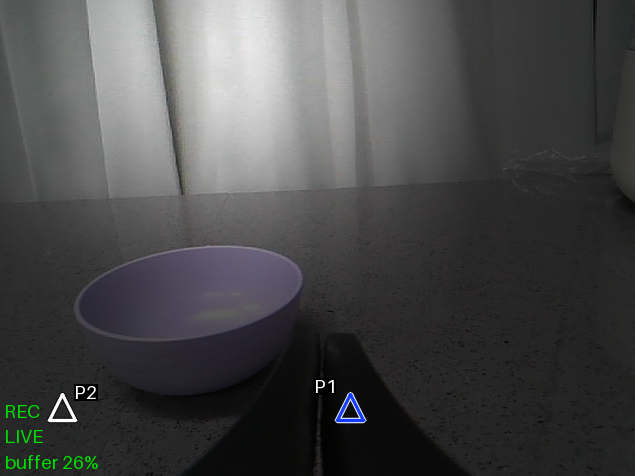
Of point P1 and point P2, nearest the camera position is point P1.
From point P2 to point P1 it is 0.310 m.
